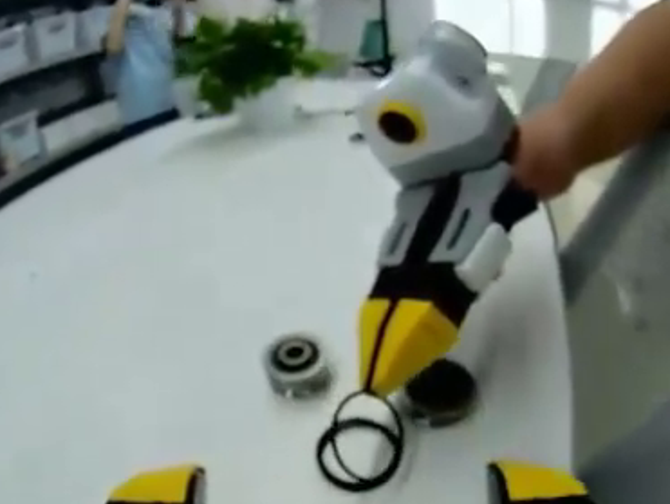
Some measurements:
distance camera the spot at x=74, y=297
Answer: Approx. 34.2 cm.
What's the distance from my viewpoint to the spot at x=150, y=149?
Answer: Approx. 92.8 cm.
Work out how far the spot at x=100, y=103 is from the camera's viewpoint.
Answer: Approx. 212.2 cm.
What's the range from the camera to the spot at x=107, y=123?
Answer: Approx. 217.4 cm.
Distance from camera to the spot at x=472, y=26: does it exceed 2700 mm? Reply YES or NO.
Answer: YES.
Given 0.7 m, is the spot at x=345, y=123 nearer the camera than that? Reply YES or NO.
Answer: NO.
